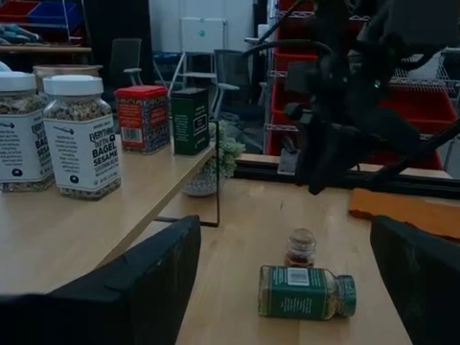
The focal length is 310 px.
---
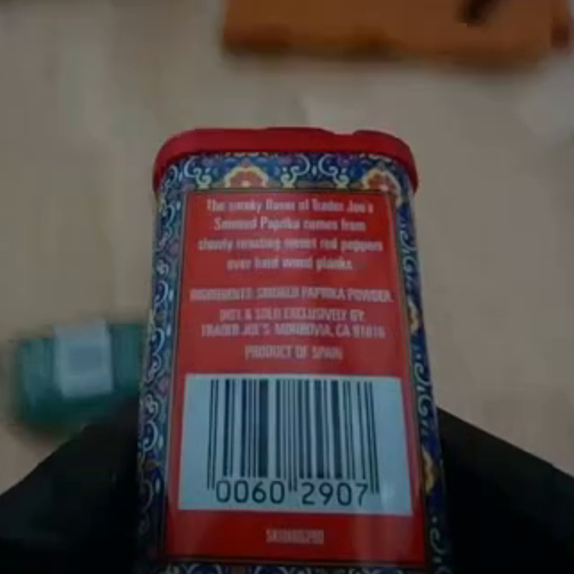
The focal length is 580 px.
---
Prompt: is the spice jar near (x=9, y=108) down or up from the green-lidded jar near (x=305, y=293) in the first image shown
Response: Up.

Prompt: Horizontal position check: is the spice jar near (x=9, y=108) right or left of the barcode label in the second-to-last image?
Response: Left.

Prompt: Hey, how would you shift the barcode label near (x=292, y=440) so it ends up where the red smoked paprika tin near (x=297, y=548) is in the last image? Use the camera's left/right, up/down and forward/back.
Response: 0.0 cm right, then 1.2 cm down, then 0.5 cm back.

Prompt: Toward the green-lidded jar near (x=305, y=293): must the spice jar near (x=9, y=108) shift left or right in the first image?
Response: Right.

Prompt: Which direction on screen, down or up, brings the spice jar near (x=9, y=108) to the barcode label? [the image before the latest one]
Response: Down.

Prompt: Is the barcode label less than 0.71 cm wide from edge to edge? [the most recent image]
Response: No.

